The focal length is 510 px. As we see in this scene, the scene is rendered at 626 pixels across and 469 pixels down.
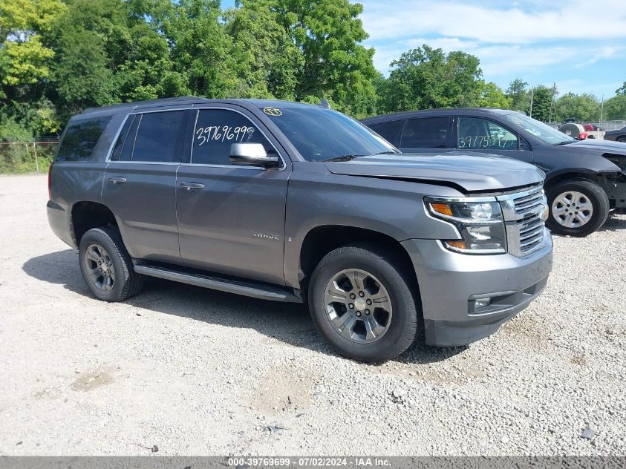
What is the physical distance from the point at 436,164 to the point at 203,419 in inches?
92.4

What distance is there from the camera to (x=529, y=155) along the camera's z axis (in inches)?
300

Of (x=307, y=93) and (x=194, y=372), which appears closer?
(x=194, y=372)

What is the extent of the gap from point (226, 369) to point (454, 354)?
172cm

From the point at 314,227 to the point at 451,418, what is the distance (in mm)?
1600

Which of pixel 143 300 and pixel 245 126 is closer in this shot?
pixel 245 126

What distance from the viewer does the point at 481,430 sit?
2.94 meters

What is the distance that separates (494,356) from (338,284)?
4.26 feet

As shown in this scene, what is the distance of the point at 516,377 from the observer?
139 inches

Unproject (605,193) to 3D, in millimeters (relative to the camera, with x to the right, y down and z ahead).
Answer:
(4193, -591, 7347)

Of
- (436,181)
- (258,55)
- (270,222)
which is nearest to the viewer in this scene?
(436,181)

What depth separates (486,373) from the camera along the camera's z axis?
3.61m

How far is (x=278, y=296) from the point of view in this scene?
411 cm

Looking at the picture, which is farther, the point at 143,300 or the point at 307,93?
the point at 307,93

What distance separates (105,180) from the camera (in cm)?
525

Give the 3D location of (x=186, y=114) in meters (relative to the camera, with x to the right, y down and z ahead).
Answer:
(-1.19, -1.13, 4.82)

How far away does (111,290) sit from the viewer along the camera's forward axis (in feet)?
17.9

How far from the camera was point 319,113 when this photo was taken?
4886 millimetres

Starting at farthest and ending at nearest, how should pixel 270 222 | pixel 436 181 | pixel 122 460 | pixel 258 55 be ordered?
pixel 258 55 → pixel 270 222 → pixel 436 181 → pixel 122 460

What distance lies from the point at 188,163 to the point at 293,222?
135 cm

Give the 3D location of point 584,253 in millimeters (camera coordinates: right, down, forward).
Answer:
(3513, 245, 6645)

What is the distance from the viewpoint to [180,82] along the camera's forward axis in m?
29.4

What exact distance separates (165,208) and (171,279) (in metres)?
0.67
